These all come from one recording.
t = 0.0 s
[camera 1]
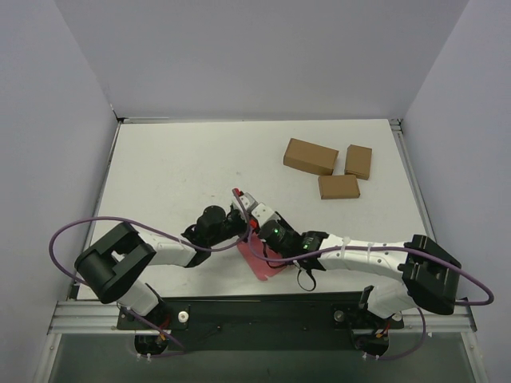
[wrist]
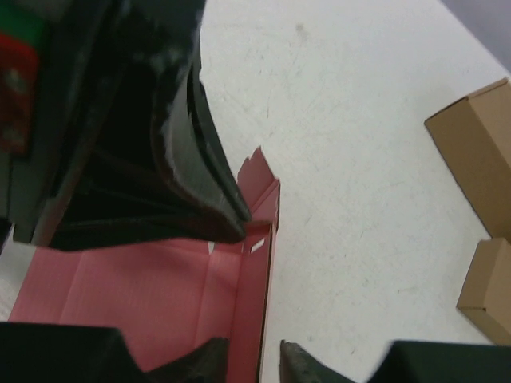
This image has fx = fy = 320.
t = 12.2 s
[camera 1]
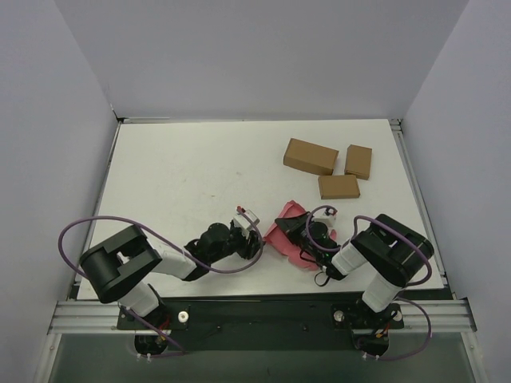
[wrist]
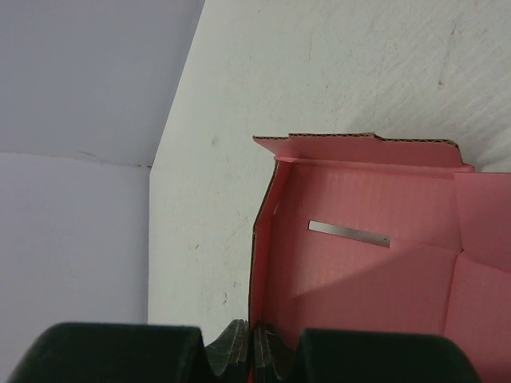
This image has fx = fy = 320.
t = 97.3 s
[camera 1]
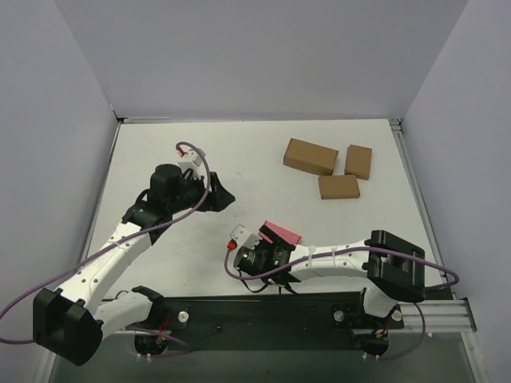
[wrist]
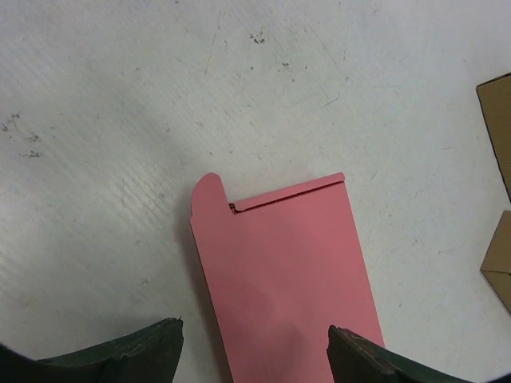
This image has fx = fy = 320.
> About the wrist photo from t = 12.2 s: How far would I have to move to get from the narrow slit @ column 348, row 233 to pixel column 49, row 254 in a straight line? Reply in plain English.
Straight-line distance, the narrow slit @ column 348, row 233 to pixel column 49, row 254: 76.6 centimeters.
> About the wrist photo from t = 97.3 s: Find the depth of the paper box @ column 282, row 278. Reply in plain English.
The camera sees the paper box @ column 282, row 278 at a depth of 17.0 centimeters.
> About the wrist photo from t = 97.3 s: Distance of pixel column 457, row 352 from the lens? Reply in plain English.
The camera sees pixel column 457, row 352 at a depth of 27.7 centimeters.
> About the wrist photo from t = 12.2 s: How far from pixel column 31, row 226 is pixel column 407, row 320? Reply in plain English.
The actual distance between pixel column 407, row 320 and pixel column 31, row 226 is close to 82.3 centimeters.
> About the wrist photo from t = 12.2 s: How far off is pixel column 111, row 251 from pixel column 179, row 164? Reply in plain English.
Measured in 3D, the distance from pixel column 179, row 164 to pixel column 111, row 251 is 37.8 centimeters.
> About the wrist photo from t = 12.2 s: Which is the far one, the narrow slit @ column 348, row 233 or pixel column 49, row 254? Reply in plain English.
From the camera's viewpoint, the farther of the narrow slit @ column 348, row 233 and pixel column 49, row 254 is pixel column 49, row 254.
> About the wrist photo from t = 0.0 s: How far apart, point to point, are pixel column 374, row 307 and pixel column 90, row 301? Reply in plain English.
Going straight from pixel column 374, row 307 to pixel column 90, row 301 covers 20.8 centimeters.
